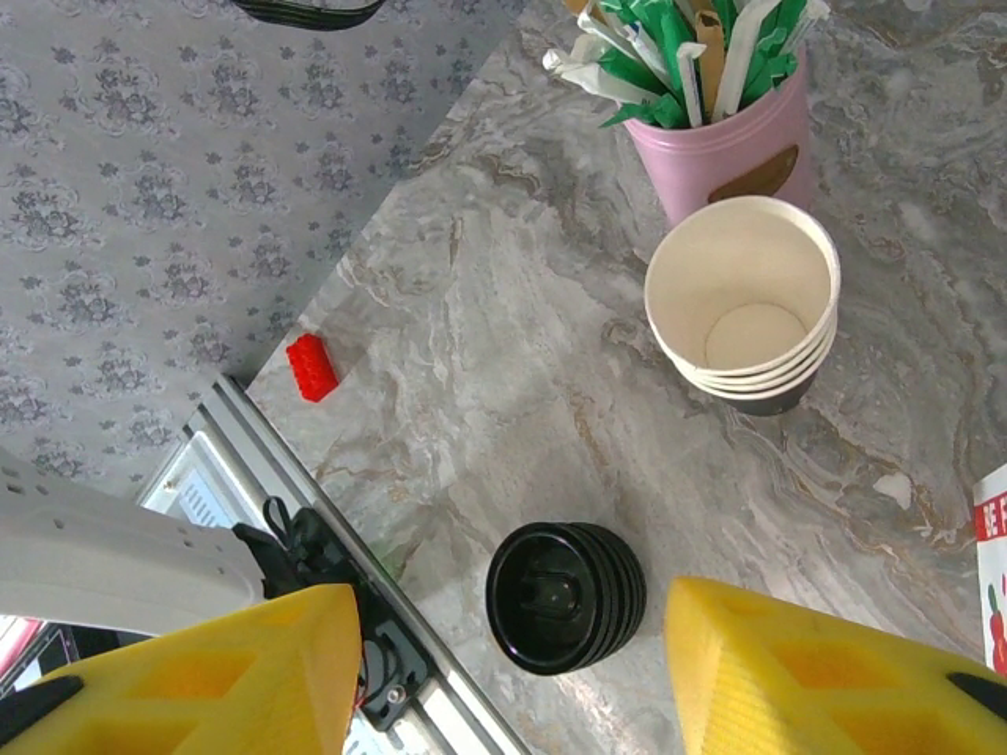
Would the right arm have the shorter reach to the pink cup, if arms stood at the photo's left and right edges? yes
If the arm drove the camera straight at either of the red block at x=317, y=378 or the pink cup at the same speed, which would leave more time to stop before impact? the red block
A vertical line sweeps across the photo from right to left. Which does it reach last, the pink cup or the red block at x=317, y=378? the red block
